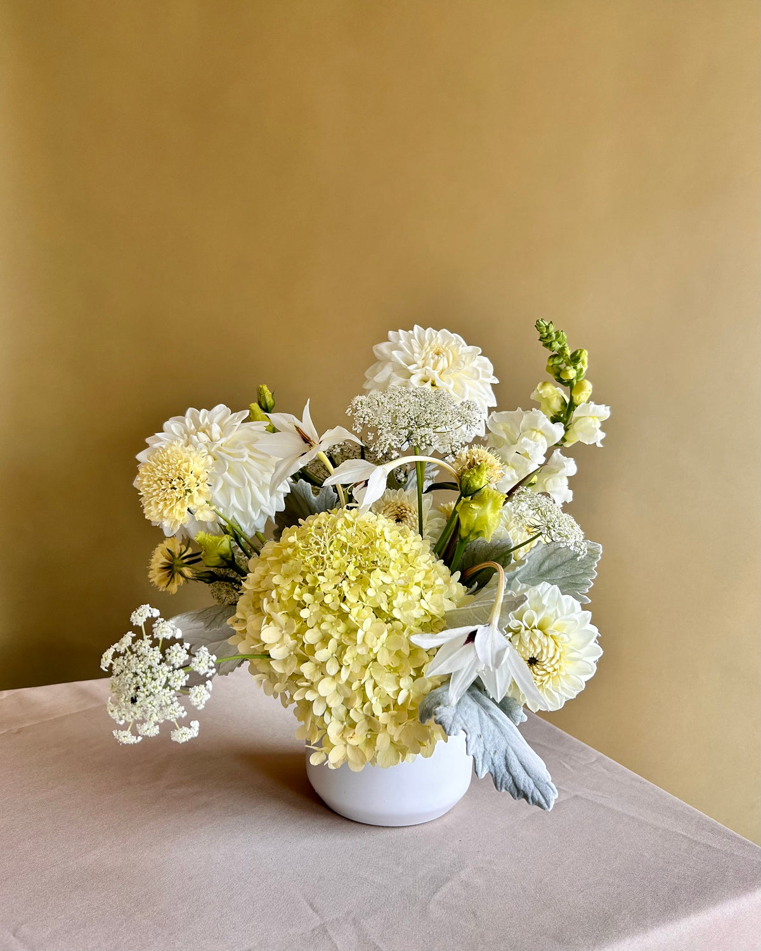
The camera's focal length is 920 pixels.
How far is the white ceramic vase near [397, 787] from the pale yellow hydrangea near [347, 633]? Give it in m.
~0.175 m
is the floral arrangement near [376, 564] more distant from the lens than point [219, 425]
Nope
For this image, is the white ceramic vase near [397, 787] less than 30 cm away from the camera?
Nope
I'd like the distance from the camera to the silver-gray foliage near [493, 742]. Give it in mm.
~648 mm
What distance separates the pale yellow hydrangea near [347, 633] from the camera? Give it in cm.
~68.0 cm
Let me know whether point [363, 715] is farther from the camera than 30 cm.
Yep
